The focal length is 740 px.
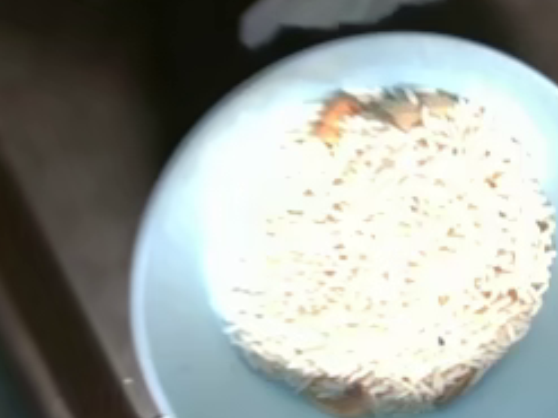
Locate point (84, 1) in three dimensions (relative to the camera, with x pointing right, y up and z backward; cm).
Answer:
(-4.7, 5.2, -19.8)

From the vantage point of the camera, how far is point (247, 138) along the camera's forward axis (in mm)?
193

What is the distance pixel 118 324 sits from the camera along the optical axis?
0.704 feet

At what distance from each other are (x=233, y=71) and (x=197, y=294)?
6.0cm

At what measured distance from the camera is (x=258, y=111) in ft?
0.596

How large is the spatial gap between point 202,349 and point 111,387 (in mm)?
40

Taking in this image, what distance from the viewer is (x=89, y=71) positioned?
0.659ft

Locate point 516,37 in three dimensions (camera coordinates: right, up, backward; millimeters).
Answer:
(67, 49, -200)

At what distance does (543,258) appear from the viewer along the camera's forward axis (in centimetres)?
19.7

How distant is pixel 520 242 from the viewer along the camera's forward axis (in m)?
0.196

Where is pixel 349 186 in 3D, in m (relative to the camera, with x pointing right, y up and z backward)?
(0.019, 0.006, -0.196)

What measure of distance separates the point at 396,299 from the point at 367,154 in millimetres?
41

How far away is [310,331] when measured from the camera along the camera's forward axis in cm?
20.7

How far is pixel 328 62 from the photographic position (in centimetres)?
17.1

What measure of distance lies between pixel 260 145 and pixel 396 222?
4.1cm

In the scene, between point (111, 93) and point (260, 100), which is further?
point (111, 93)

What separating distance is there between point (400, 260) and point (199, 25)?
3.20 inches

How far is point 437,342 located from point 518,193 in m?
0.048

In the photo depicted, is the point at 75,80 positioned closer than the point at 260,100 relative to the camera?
No

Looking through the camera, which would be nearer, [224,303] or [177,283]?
[177,283]

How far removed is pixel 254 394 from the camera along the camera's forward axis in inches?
7.97
